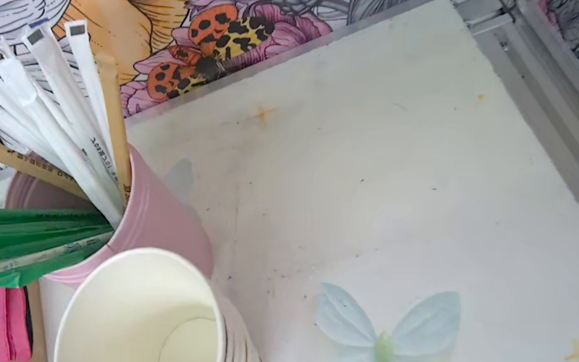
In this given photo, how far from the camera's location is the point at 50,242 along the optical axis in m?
0.247

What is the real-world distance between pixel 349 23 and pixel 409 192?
200 mm

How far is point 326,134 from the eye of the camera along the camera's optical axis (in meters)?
0.441

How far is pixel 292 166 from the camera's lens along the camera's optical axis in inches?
16.99

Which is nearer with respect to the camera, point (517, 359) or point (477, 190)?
point (517, 359)

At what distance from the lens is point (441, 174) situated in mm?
407

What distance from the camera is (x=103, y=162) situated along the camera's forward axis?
28.2 centimetres

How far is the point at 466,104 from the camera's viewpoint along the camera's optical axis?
43.2 centimetres

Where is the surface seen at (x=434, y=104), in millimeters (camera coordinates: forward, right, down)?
(438, 124, -63)

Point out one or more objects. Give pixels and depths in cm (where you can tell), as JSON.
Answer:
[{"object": "white paper cup", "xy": [124, 343], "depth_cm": 24.9}, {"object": "pink jar", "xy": [170, 208]}]

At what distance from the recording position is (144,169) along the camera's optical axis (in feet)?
0.903

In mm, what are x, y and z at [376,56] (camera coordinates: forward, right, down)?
(471, 79, -114)

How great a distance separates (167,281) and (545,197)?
0.303 m

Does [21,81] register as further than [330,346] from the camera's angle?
No

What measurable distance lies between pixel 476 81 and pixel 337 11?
0.157 metres

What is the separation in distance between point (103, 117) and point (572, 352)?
0.352 metres

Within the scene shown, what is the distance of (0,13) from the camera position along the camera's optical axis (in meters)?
0.362

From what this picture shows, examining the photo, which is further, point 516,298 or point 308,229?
point 308,229
